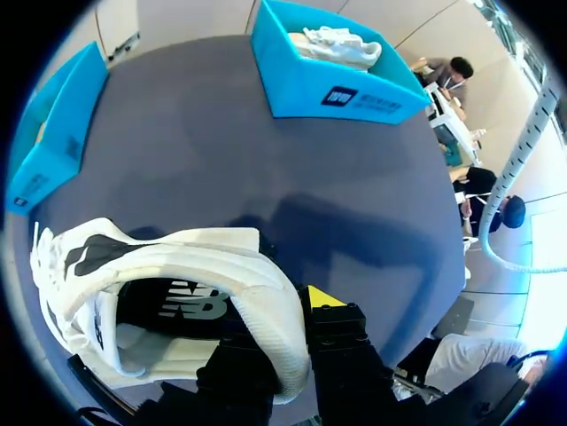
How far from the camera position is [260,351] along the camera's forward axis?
63 mm

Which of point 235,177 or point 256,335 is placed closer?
point 256,335

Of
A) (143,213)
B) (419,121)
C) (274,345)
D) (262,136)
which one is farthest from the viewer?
(419,121)

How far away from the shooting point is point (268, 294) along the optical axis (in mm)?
76

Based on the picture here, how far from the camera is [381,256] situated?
347 mm

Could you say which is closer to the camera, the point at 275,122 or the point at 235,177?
the point at 235,177

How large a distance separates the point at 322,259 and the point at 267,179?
0.510 feet

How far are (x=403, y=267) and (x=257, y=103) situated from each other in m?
0.463

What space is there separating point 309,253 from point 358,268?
0.104 metres

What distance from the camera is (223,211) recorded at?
258 millimetres

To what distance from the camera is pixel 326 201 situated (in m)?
0.317

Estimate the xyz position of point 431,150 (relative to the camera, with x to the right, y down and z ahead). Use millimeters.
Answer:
(481, -240, 500)

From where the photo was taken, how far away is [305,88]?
235 millimetres

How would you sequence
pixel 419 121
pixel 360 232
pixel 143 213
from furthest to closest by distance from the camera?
pixel 419 121, pixel 360 232, pixel 143 213

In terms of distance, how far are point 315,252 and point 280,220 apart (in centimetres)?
7.7

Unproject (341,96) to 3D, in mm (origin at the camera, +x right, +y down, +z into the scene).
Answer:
(80, -215, 272)

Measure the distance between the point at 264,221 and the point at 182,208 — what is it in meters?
0.127

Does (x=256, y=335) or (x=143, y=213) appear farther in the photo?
(x=143, y=213)

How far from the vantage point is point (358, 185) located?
347 mm

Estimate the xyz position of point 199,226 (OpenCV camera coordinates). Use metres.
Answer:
(-0.137, 0.012, 0.243)

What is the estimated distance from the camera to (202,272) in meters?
0.075

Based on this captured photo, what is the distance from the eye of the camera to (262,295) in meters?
0.074

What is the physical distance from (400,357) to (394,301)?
0.201 meters
